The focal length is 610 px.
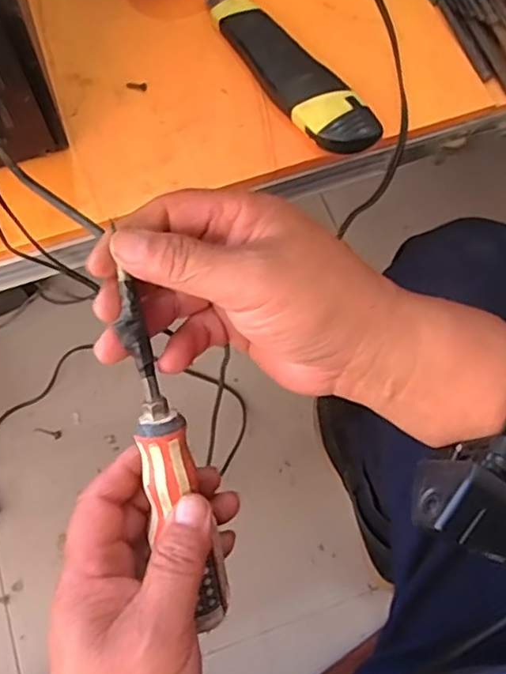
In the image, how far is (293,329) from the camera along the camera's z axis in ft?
0.814

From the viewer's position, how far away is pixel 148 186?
0.359 m

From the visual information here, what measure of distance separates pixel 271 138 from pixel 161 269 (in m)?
0.164

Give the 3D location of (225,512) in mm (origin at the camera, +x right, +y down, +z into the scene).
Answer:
(-14, 90, 317)

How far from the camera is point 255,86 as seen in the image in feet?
1.269

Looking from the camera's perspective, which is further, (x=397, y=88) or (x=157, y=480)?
(x=397, y=88)

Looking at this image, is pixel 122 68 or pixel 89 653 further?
pixel 122 68

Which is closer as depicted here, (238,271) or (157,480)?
(238,271)

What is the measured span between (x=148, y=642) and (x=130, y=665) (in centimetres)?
1.0

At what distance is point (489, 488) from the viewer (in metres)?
0.249

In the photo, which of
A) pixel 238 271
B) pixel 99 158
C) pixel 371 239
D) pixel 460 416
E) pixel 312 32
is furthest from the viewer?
pixel 371 239

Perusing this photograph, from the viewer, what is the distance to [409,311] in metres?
0.257

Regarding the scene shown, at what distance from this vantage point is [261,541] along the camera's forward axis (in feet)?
2.651

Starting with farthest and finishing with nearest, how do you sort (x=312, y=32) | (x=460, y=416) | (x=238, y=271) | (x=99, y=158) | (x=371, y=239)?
(x=371, y=239), (x=312, y=32), (x=99, y=158), (x=460, y=416), (x=238, y=271)

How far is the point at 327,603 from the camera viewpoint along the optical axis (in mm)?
775

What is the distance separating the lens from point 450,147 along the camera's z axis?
0.399 m

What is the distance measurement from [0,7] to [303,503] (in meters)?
0.689

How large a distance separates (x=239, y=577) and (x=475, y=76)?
64.3 centimetres

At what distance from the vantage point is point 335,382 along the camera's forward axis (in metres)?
0.278

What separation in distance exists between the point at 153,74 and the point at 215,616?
1.056 feet

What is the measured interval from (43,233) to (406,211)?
675mm

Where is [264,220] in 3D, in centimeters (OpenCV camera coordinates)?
(0.5, -5.0, 26.1)

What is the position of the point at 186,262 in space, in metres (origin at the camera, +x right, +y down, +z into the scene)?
(-0.027, -0.030, 0.246)
